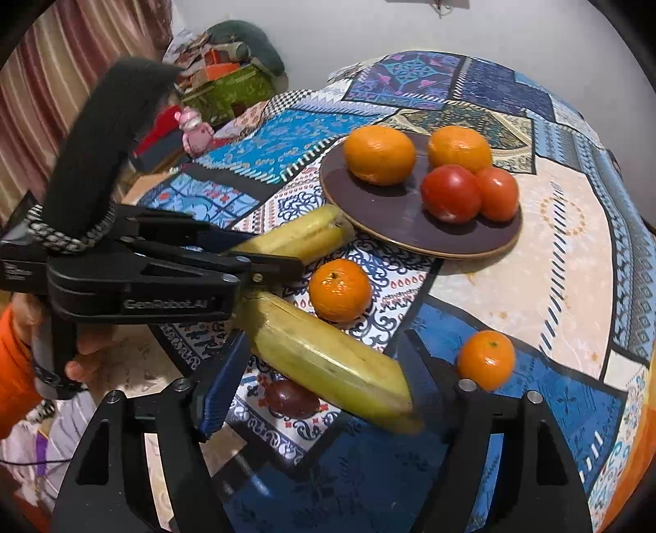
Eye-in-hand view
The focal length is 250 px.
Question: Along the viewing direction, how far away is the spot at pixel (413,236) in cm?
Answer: 17.1 cm

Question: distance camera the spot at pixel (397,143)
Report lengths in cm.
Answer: 18.1 cm

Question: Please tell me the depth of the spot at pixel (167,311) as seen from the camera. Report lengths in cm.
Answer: 7.8 cm

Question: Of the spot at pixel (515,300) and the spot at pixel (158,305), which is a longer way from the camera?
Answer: The spot at pixel (515,300)

